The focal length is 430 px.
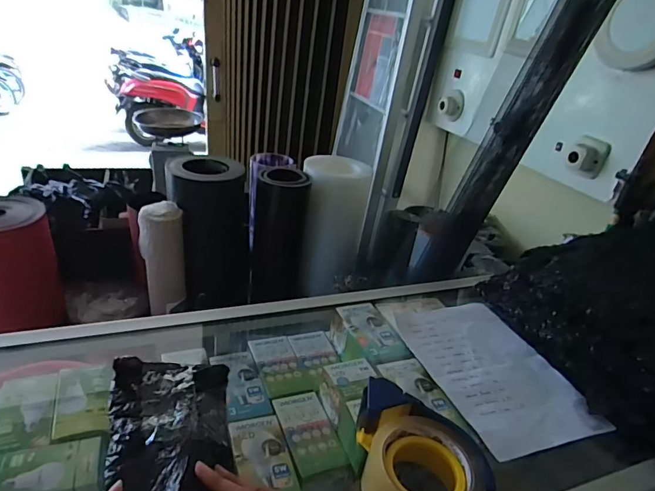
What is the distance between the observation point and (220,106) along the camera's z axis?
2.25 metres

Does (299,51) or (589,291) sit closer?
(589,291)

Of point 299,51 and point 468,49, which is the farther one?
point 299,51

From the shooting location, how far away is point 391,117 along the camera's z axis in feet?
5.99

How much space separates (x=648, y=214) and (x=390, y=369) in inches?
32.49

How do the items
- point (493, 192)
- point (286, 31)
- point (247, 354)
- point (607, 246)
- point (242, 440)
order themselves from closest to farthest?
point (242, 440) → point (247, 354) → point (607, 246) → point (493, 192) → point (286, 31)

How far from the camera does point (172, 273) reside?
1.29 m

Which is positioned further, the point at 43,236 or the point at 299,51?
the point at 299,51

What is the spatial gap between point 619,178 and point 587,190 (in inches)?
5.42

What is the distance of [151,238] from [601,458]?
1.13 m

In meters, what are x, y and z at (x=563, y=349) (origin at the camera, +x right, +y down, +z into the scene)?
(0.316, 0.143, 0.589)

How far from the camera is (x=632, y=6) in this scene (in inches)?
41.44

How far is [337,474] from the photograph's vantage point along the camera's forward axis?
485 mm

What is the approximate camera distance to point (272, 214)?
1.35 meters

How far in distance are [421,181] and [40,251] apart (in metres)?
1.46

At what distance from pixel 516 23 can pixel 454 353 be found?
1.18 meters

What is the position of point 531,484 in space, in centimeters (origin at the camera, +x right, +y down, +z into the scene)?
(31.0, 36.8, 64.3)

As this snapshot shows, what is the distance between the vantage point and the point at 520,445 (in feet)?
1.50

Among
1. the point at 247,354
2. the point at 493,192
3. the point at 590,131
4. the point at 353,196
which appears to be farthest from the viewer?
the point at 353,196

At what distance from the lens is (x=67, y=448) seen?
44.3cm

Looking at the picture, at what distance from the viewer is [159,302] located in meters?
1.28

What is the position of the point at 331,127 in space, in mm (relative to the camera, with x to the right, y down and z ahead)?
(14, -699, 2666)

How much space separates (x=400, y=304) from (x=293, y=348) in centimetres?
18.8
